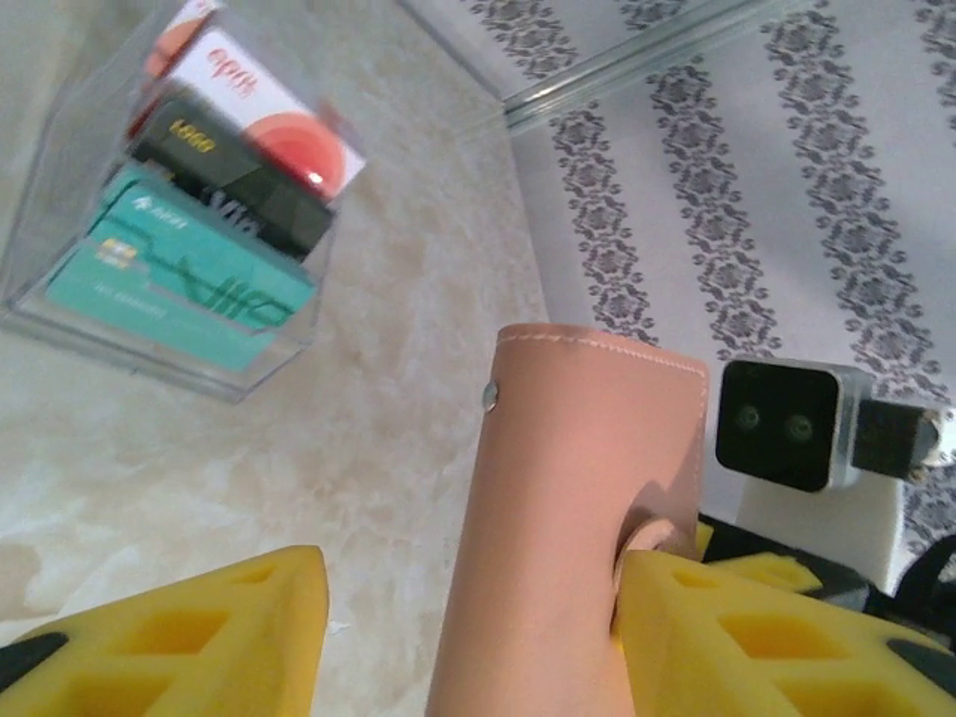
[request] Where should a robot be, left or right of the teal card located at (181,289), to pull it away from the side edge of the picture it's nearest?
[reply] right
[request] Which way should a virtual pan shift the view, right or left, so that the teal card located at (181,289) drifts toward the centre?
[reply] left
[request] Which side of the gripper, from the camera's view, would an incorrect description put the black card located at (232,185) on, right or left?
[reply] right
